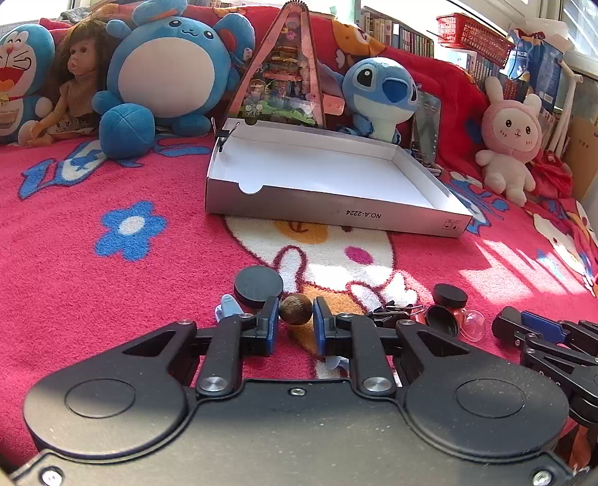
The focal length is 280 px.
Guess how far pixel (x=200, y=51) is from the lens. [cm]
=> That's 32.8 centimeters.
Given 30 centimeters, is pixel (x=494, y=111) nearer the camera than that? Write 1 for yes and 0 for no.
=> 0
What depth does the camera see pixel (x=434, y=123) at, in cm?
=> Its depth is about 53.2 centimeters.
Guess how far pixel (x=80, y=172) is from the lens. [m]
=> 0.255 meters from the camera.
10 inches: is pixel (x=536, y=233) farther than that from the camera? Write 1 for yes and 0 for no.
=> 1
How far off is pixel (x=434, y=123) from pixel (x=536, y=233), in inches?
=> It comes to 12.8 inches.
